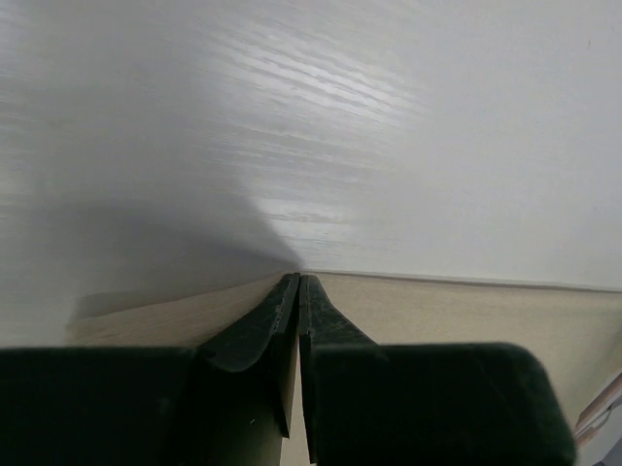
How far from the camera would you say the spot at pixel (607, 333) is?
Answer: approximately 0.354 m
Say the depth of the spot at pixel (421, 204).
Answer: approximately 0.161 m
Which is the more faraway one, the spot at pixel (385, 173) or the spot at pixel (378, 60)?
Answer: the spot at pixel (385, 173)
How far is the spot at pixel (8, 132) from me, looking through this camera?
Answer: approximately 0.089 m
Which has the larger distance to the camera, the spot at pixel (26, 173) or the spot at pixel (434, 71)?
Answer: the spot at pixel (434, 71)
